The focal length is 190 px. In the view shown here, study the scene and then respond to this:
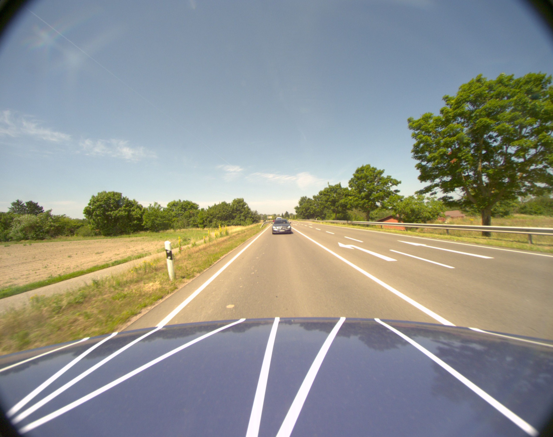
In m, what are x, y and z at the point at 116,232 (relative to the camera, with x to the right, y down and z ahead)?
(-41.22, 2.90, 49.74)

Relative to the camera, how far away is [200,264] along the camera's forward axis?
7.33 metres

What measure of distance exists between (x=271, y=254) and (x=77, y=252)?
2624 centimetres

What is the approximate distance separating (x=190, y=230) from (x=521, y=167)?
52881mm

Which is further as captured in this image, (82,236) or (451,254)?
(82,236)

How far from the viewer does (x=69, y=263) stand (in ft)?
52.1

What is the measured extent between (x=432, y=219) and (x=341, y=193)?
16937 millimetres

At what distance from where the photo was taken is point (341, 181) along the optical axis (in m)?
42.8

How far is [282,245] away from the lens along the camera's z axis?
11331 millimetres

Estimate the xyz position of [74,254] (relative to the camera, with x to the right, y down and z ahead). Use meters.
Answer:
(-21.19, 3.55, 20.23)

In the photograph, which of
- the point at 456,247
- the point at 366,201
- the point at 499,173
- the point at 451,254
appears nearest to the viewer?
the point at 451,254

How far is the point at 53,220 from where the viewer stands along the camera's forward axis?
4806 cm

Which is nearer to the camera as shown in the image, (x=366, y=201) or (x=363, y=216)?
(x=366, y=201)

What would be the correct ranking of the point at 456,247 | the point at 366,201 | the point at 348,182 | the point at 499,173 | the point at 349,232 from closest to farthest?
the point at 456,247
the point at 499,173
the point at 349,232
the point at 366,201
the point at 348,182

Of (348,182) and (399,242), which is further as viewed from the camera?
(348,182)

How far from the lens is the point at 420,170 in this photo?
15.0 m

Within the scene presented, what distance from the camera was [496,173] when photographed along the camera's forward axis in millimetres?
11149

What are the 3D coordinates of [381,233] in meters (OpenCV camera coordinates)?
(8.69, 1.12, 16.27)

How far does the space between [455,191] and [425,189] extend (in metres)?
2.32

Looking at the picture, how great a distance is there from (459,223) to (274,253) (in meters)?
31.2

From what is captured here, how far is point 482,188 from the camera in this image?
39.4 ft

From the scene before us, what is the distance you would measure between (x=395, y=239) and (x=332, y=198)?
29.8 meters

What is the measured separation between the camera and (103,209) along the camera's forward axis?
152ft
